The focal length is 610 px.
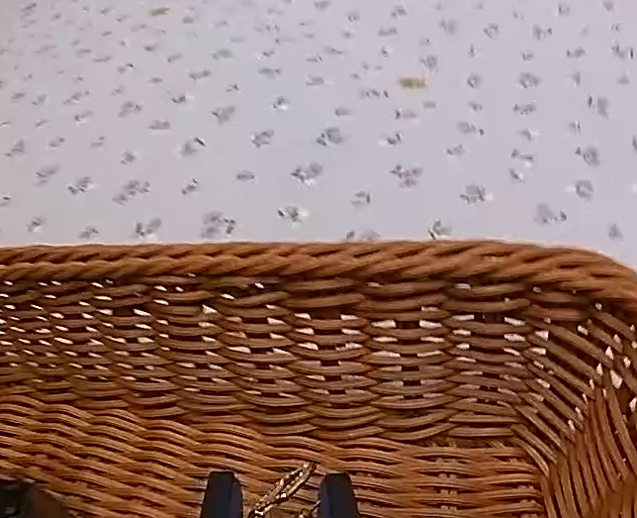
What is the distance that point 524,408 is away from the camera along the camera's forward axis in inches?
6.89

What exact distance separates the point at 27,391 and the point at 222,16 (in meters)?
0.365

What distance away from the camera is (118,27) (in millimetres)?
499

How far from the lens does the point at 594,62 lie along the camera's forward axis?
37.2 centimetres

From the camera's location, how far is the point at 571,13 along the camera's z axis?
0.420 metres

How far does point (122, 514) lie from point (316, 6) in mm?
421

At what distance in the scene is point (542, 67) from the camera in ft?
1.237

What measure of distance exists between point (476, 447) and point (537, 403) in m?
0.025

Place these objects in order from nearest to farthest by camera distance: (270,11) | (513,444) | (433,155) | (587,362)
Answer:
(587,362) < (513,444) < (433,155) < (270,11)

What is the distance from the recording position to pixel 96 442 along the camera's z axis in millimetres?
200

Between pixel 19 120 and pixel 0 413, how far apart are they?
267mm

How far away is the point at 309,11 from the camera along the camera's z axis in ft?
1.538

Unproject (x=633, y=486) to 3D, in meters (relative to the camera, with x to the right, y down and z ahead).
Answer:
(0.080, 0.054, 0.129)

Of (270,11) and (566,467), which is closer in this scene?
(566,467)

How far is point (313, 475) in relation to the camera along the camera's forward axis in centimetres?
18.1

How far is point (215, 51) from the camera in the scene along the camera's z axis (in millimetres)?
426

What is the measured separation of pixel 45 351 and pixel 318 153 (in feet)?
0.567

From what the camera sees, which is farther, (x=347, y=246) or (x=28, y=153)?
(x=28, y=153)

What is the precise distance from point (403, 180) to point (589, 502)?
0.182m

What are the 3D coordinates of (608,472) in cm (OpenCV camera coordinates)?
(7.8, 5.4, 14.1)

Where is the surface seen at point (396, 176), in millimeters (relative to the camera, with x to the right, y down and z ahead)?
(38, -41, 295)

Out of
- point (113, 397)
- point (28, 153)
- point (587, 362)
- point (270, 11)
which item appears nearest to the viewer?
point (587, 362)

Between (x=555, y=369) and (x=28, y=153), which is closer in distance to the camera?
(x=555, y=369)
